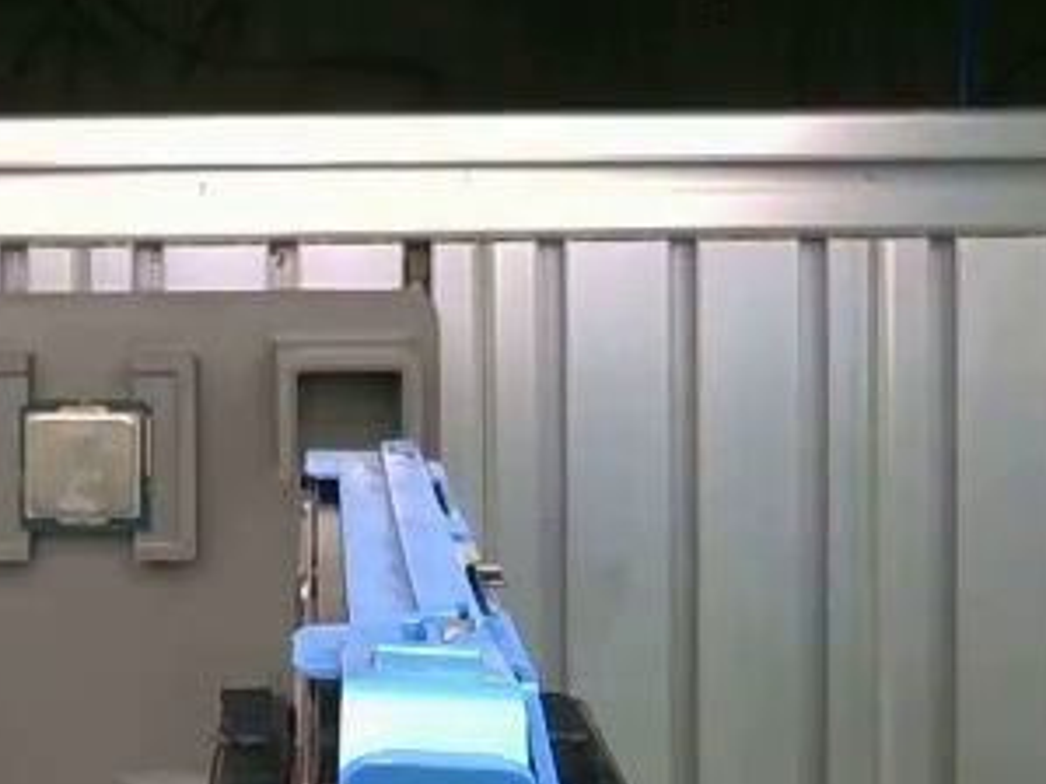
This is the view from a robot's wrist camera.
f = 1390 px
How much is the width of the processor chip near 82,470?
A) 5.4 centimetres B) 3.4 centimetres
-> B
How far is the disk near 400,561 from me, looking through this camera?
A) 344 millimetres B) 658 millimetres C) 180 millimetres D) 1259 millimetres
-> C
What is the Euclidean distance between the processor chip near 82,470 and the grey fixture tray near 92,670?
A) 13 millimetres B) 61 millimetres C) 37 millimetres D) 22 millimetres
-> B
